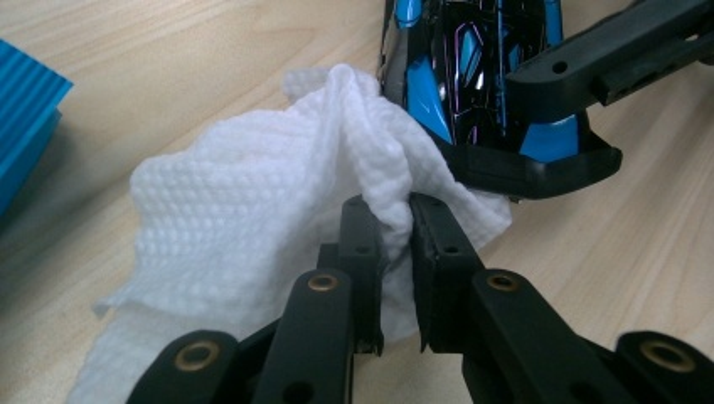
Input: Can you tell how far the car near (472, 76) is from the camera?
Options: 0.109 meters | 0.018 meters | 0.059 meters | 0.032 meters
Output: 0.109 meters
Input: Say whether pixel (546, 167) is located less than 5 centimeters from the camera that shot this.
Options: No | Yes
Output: No
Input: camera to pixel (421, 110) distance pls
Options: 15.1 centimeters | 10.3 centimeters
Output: 10.3 centimeters
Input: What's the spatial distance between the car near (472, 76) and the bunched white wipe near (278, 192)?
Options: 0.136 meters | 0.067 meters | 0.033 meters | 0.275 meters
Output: 0.067 meters
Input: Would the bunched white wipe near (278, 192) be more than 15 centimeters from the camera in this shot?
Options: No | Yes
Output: No
